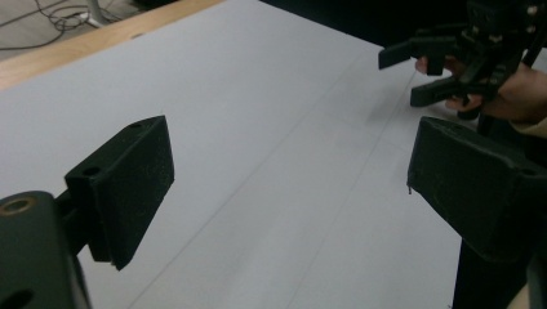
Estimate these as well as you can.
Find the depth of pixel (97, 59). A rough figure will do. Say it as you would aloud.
three hundred eighty-three millimetres
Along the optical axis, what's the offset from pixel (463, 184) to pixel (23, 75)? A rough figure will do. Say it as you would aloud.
two hundred ninety-eight millimetres
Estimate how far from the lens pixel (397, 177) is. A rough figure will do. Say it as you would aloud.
three hundred eight millimetres
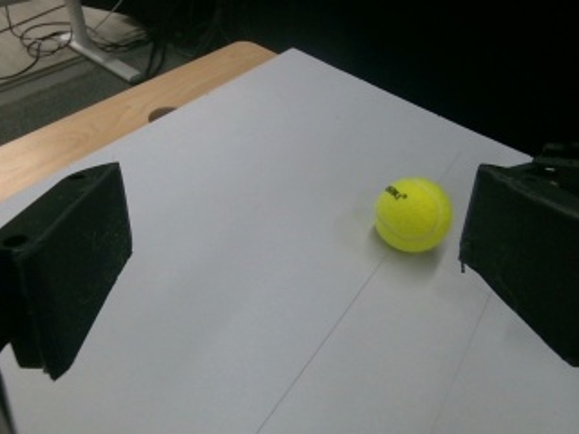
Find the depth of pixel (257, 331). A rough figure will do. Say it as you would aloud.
two hundred ninety-nine millimetres
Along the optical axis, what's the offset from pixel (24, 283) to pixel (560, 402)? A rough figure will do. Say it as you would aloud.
two hundred forty millimetres
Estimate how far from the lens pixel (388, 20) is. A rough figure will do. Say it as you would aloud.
one thousand one hundred forty-nine millimetres
